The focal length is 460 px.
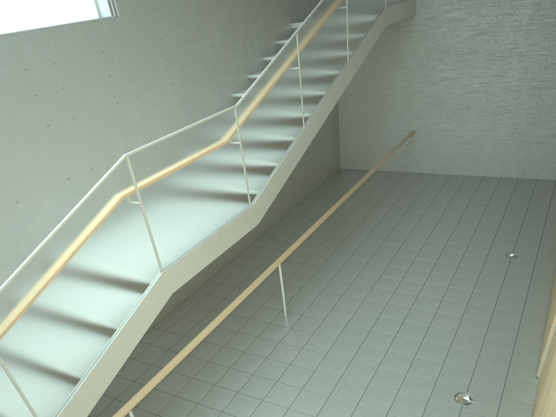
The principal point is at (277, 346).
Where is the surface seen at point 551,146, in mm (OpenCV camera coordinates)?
(5062, -3690, 8524)

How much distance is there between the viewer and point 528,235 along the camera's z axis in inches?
285

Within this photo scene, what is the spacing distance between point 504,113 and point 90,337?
8.68 metres

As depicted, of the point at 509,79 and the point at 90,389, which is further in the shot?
the point at 509,79

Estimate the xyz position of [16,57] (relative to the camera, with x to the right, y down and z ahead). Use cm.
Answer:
(-233, -258, 412)

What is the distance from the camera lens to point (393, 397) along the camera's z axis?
485cm

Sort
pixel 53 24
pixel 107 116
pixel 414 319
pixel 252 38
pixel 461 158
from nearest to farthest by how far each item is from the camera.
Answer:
pixel 53 24 < pixel 107 116 < pixel 414 319 < pixel 252 38 < pixel 461 158

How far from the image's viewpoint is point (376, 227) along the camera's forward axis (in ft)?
26.5

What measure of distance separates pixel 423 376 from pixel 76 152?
14.4ft

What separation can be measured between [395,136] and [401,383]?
22.6 ft

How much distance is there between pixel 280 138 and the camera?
534 centimetres

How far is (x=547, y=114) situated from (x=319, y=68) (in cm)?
502

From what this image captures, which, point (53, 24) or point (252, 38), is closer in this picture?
point (53, 24)

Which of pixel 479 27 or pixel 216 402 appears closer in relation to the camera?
pixel 216 402

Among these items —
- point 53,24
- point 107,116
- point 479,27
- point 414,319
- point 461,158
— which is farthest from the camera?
point 461,158

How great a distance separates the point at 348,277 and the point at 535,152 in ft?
16.3

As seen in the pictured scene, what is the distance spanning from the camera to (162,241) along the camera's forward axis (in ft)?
13.3

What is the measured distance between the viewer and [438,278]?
6.56m

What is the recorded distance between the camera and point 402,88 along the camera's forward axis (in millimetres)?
9153

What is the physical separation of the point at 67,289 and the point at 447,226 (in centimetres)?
648

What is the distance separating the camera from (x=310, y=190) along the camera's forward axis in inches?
382

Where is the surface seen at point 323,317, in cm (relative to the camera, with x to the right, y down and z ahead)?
(61, -39, 614)

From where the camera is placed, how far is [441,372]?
5056mm
